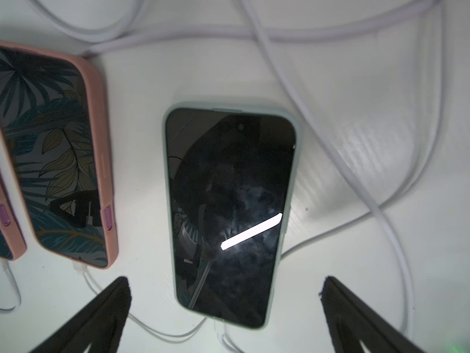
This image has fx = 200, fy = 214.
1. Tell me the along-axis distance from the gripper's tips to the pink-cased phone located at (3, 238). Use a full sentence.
Counting only the direction the gripper points, the pink-cased phone located at (3, 238) is ahead of the jaw tips by 7.3 cm.
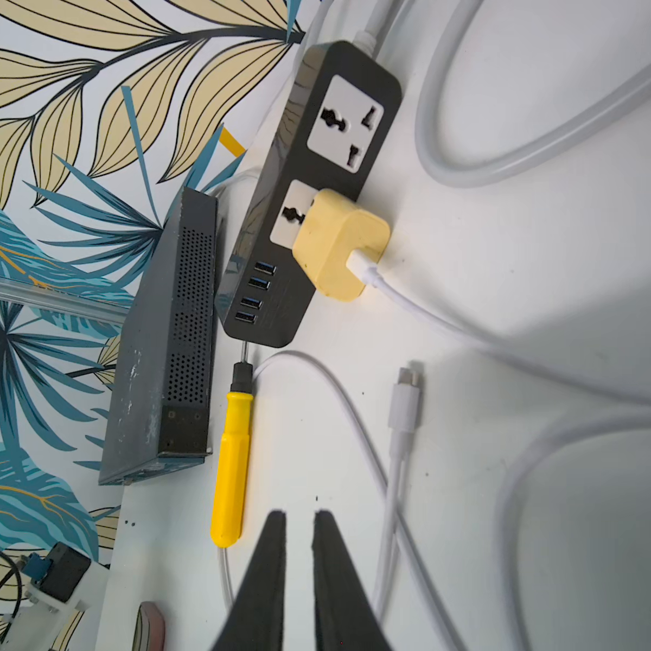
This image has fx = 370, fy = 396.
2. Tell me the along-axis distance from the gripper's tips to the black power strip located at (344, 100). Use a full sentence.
Counting only the direction the gripper points, the black power strip located at (344, 100) is ahead of the jaw tips by 15.4 cm.
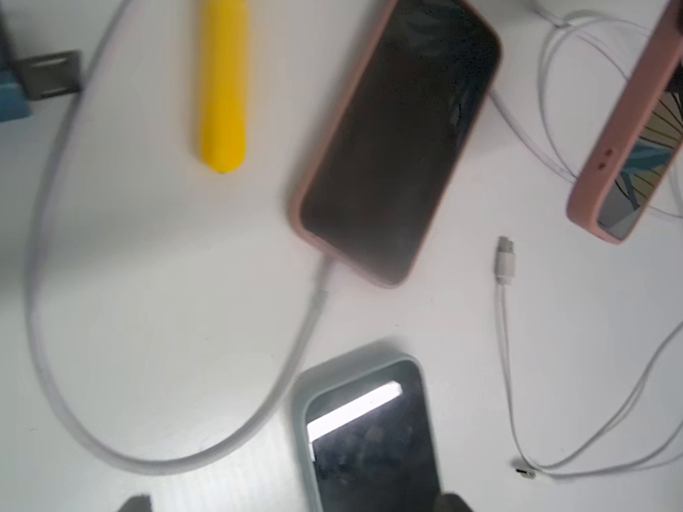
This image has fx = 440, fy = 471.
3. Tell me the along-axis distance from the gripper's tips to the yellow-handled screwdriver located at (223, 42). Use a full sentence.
Counting only the direction the gripper points, the yellow-handled screwdriver located at (223, 42) is ahead of the jaw tips by 13.9 cm.
